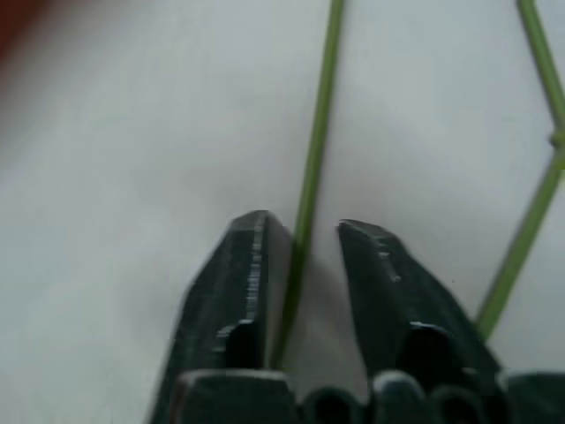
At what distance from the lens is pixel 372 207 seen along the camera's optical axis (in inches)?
4.13

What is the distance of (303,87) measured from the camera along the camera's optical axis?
11.2cm

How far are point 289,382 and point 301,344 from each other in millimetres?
37

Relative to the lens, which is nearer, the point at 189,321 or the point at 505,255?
the point at 189,321

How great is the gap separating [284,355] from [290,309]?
12 millimetres

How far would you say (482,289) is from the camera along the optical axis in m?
0.095

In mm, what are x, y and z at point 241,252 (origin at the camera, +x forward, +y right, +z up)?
(73, -8, -9)

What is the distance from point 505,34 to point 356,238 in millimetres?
83

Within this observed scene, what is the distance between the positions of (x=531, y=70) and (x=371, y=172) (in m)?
0.058

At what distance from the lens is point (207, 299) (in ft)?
0.210

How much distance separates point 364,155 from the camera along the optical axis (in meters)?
0.107

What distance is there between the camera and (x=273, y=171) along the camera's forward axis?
0.361 feet

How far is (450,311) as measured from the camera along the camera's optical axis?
65 mm

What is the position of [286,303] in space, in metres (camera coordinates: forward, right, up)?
(0.097, 0.002, -0.026)

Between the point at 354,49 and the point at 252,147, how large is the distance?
45 millimetres

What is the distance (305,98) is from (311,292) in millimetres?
60

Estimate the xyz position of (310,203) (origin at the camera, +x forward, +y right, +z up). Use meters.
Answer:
(0.106, 0.009, 0.002)

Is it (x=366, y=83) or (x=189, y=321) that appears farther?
(x=366, y=83)

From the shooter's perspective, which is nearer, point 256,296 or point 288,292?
point 256,296

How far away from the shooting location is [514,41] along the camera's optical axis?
0.107 m

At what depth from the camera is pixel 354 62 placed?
111mm
